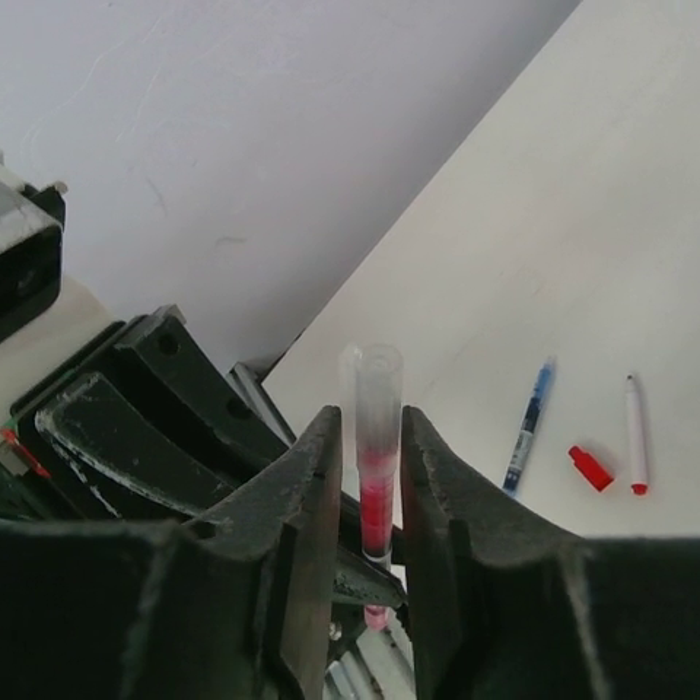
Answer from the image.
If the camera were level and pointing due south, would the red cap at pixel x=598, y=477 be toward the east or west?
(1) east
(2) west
2
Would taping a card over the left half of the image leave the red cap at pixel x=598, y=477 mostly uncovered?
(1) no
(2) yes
2
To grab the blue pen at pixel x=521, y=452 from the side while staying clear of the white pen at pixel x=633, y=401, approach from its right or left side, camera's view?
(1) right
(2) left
2
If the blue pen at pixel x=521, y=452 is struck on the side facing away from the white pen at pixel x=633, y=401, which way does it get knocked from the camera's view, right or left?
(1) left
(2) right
2
